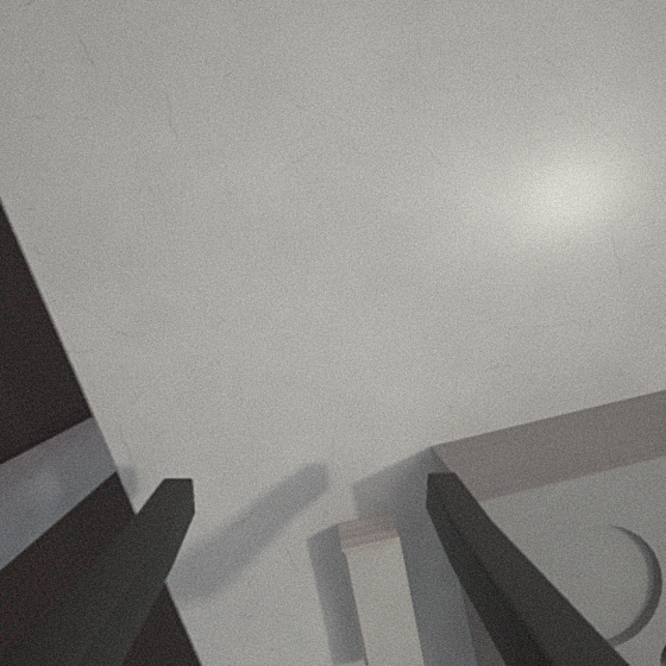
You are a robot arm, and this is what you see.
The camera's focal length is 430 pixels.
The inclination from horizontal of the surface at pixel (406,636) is 0°.
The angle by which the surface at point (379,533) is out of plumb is 0°.
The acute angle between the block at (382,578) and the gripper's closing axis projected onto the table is 79°.
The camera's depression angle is 85°.
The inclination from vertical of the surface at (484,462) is 0°.
